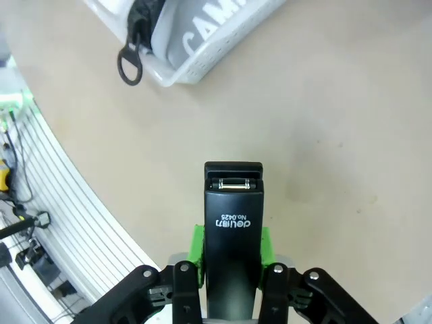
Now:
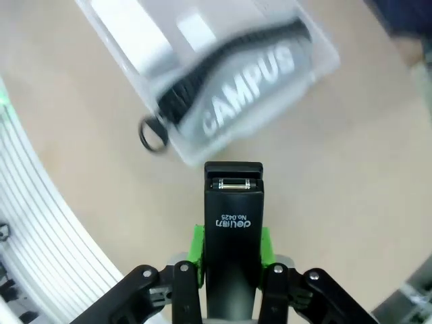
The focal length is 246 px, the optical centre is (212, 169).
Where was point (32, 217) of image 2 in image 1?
[68, 201]
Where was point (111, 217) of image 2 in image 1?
[116, 180]
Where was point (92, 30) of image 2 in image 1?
[86, 9]
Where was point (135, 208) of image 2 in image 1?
[136, 167]
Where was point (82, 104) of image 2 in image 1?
[83, 75]
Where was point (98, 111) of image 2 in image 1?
[97, 78]
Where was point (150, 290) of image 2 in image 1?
on the gripper
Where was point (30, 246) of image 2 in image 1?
[68, 230]
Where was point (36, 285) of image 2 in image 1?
[77, 269]
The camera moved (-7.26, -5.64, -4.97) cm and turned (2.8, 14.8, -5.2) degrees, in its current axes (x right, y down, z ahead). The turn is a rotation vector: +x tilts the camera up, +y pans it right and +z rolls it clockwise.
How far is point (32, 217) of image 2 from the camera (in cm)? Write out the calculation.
Match in image 1: (68, 201)
Lens distortion: too large to triangulate
Estimated depth ≈ 55.2 cm
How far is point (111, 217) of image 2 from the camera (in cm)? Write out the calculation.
Match in image 1: (116, 180)
Lens distortion: too large to triangulate
Estimated depth ≈ 34.3 cm
